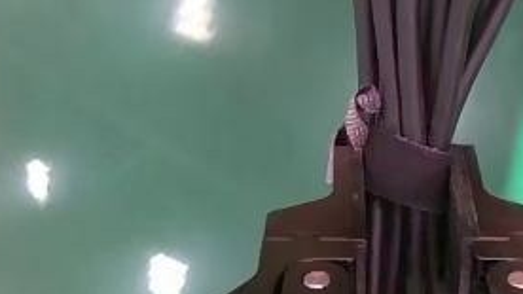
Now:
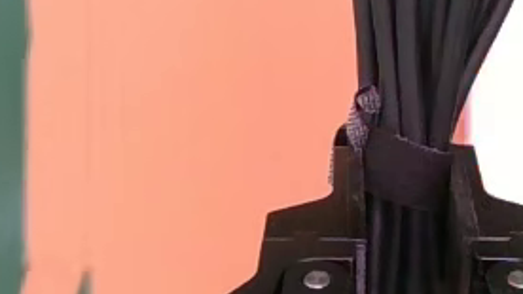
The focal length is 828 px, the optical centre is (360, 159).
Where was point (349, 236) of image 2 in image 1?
on the gripper
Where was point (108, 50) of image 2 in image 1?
out of view
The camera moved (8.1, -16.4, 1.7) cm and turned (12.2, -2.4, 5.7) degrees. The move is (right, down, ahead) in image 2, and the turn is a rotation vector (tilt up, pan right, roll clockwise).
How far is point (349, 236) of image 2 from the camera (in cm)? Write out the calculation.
Same point in image 1: it moves with the camera, so can't triangulate
Depth: about 13.4 cm
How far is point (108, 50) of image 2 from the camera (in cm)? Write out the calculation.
Same point in image 1: out of view, so can't triangulate
Depth: about 46.1 cm
